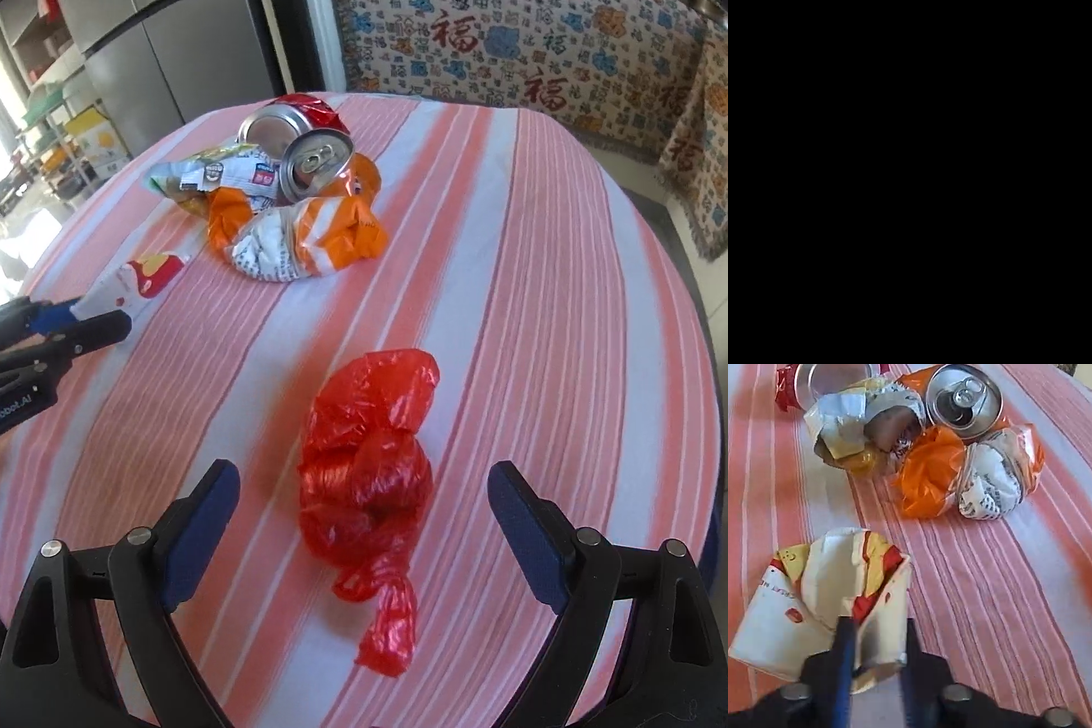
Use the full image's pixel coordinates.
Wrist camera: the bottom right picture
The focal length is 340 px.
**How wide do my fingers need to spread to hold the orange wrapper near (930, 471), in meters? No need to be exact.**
0.03 m

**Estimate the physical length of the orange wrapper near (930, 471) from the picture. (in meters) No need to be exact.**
0.05 m

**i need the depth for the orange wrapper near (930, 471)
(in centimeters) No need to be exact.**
17 cm

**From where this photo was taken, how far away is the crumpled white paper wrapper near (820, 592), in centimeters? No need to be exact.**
14 cm

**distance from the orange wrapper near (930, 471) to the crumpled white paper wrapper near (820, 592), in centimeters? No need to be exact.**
8 cm

